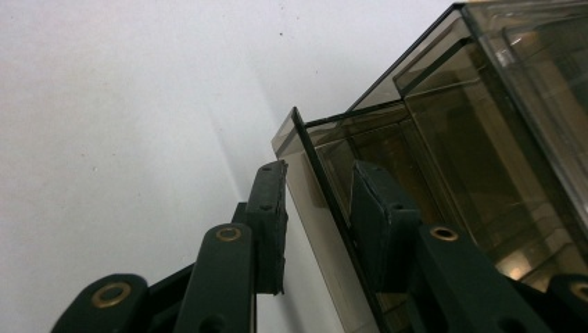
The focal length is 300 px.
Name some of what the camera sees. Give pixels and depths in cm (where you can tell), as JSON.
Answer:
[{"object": "tinted lid", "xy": [498, 83], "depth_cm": 7.6}, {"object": "thin tinted panel", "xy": [311, 181]}]

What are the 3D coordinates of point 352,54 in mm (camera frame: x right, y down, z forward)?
(39, -73, 198)

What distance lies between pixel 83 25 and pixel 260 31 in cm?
9.2

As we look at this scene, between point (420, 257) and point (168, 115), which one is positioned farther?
point (168, 115)

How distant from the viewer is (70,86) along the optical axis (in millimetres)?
140

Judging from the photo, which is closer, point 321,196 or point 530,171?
point 530,171

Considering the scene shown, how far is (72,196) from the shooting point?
0.127 meters

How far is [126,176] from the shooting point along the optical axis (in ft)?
0.445

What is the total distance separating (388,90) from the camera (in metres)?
0.110

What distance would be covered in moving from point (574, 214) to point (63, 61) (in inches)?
7.81

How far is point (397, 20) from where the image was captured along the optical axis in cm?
22.2

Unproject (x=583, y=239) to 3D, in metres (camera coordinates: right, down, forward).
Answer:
(0.066, 0.017, 0.069)

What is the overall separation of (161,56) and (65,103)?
0.050m

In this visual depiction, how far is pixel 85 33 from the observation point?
0.491 ft

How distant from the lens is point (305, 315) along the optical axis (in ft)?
0.460

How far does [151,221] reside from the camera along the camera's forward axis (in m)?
0.133

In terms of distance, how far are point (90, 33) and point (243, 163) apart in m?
0.100

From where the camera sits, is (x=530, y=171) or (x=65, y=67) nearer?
(x=530, y=171)
